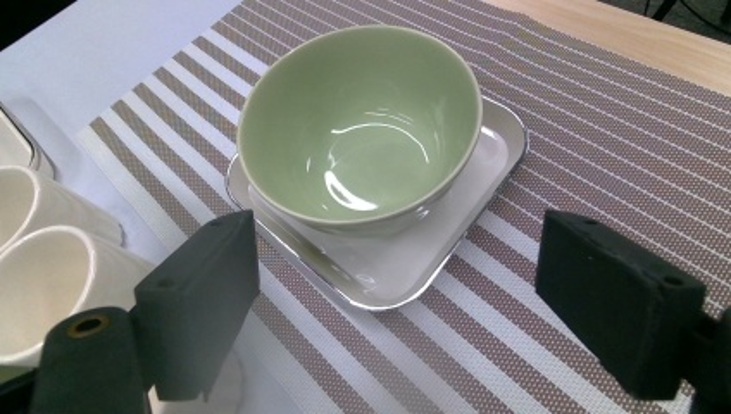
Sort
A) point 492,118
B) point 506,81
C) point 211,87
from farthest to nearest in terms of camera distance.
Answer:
point 211,87, point 506,81, point 492,118

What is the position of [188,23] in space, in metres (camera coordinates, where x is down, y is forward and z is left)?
(-0.174, 0.354, 0.167)

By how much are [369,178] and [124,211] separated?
0.178m

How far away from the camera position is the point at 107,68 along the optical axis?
0.344 m

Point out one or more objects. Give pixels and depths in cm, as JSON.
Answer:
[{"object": "small white square plate", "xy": [406, 273], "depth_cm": 21.1}, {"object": "green bowl", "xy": [362, 130], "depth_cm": 24.8}]

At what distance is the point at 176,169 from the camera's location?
0.905 feet

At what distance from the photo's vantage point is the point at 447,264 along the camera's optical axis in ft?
0.698

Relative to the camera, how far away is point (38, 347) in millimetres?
152

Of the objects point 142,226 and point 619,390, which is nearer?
point 619,390

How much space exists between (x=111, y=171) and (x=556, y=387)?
1.072 ft

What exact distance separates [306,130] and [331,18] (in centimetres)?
14.6

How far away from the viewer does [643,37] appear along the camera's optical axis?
0.942 ft

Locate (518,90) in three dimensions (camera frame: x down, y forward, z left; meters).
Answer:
(-0.080, 0.257, -0.106)

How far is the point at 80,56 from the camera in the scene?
36.0cm

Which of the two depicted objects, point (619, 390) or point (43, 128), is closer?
point (619, 390)

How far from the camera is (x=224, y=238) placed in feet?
0.273

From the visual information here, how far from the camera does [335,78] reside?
0.743ft

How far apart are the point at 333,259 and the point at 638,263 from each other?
0.553 ft
